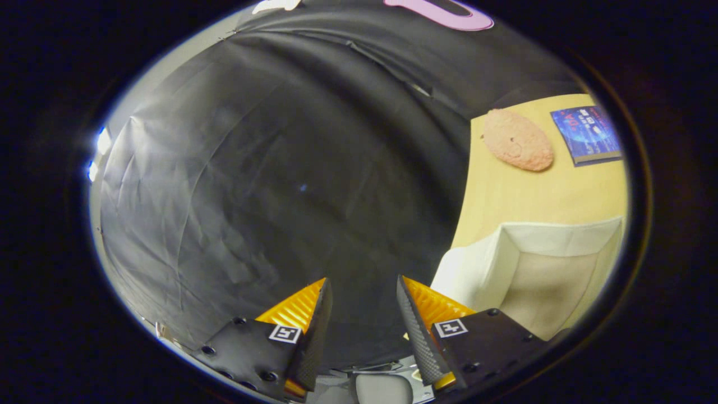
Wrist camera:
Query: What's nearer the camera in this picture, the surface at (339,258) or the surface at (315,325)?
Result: surface at (315,325)
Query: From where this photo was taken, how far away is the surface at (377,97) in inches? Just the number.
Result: 16.6
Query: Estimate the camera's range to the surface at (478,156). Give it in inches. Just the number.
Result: 13.1
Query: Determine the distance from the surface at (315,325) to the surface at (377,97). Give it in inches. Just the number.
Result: 21.8
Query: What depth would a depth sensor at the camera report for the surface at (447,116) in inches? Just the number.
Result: 19.0
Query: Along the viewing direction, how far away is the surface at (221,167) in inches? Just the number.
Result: 13.3
